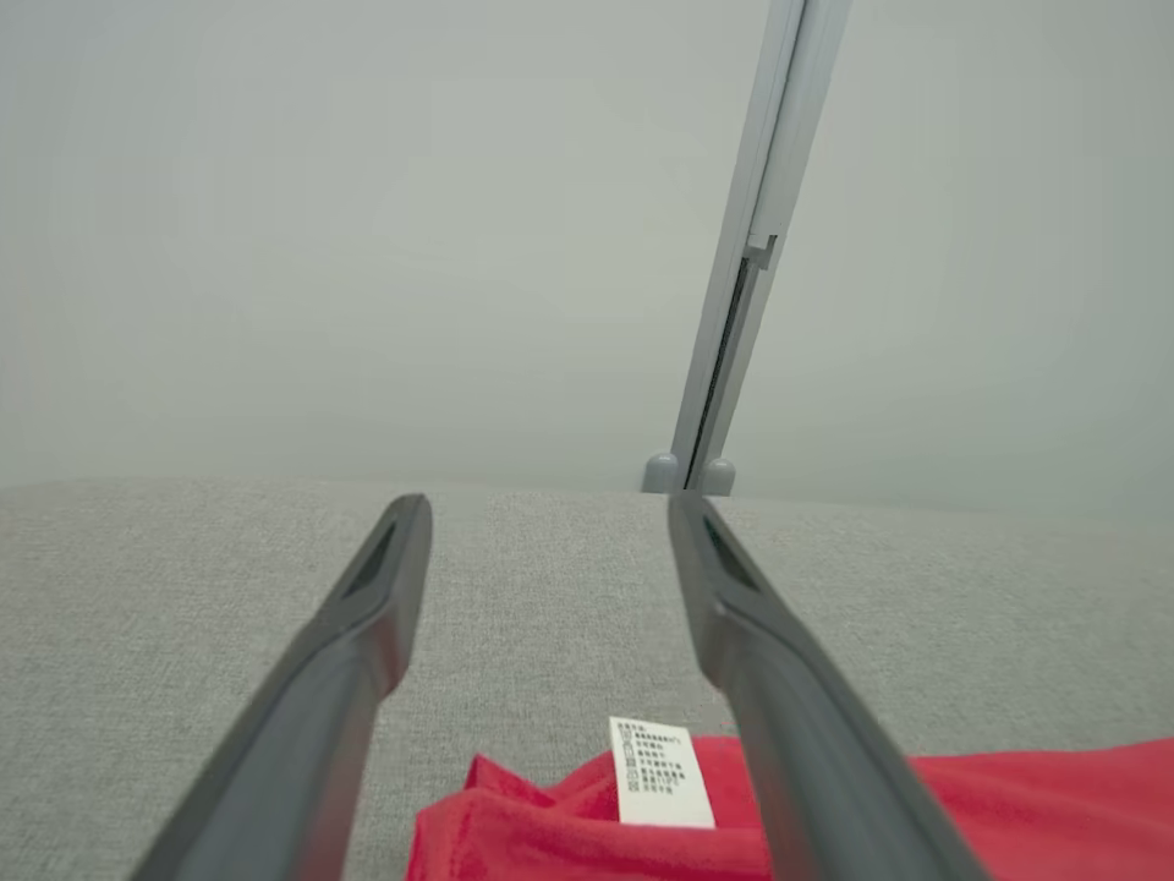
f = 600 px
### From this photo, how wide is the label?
25 millimetres.

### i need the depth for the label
170 millimetres.

